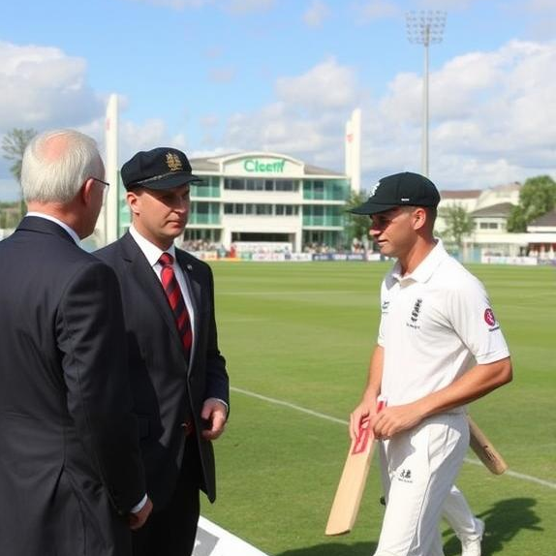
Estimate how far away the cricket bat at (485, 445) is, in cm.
460.5
